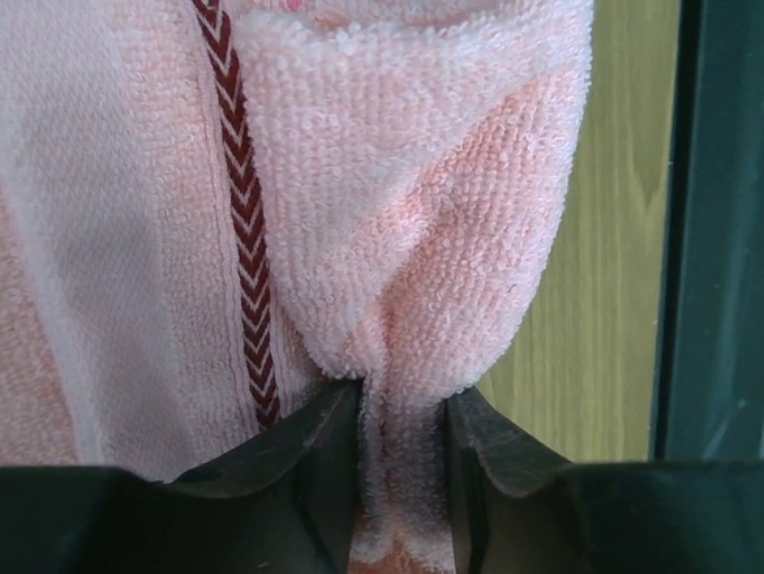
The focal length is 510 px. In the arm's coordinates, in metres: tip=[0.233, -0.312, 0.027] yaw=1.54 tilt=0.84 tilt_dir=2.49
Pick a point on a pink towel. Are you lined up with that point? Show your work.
Pink towel: pixel (215, 251)
Spot straight below the gripper: (367, 357)
Error right in the image ≈ -0.048 m
Error up in the image ≈ 0.040 m
Image right, in the arm's axes = (cos(yaw), sin(yaw)) = (cos(1.54), sin(1.54)) = (0.031, 1.000)
Image up, in the arm's axes = (-sin(yaw), cos(yaw)) = (-1.000, 0.031)
Move = error right × image right + error up × image up = -0.048 × (0.031, 1.000) + 0.040 × (-1.000, 0.031) = (-0.041, -0.047) m
Goal = tip + move = (0.233, -0.312) + (-0.041, -0.047) = (0.192, -0.359) m
Distance to move = √((-0.041)² + (-0.047)²) = 0.062 m
Lined up (within 0.02 m)? 0.062 ≥ 0.02, so no
